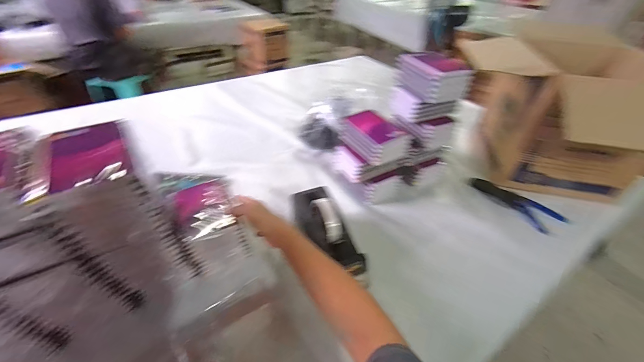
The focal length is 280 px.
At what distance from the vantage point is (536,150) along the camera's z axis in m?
0.63

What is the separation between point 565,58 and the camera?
0.80 metres

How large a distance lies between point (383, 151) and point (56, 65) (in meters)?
1.93

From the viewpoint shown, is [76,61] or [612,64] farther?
[76,61]

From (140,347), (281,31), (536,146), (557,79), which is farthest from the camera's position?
(281,31)

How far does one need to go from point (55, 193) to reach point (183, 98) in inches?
36.45

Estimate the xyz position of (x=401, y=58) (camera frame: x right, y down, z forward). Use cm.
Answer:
(17.8, -27.7, 62.7)

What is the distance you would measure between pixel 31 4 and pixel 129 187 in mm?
2463

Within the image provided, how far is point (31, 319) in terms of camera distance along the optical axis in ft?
1.19

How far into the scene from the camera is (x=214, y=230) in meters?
0.47

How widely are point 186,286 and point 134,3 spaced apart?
7.845 ft

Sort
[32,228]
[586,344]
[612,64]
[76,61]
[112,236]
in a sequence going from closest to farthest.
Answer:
1. [32,228]
2. [112,236]
3. [612,64]
4. [586,344]
5. [76,61]

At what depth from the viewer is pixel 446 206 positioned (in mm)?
686

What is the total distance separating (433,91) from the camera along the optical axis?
567mm

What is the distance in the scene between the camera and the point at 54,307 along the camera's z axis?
368mm

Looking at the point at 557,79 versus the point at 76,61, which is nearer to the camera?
the point at 557,79

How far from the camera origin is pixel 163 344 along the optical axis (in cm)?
42.0

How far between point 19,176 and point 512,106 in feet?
3.02

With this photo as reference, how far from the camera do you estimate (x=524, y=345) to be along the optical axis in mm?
1293

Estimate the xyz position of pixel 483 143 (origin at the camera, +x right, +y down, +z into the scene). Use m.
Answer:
(0.489, -0.115, 0.844)

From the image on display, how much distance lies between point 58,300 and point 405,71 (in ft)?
2.35

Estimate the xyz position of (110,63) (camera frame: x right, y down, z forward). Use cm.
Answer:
(-124.0, -68.9, 163.6)
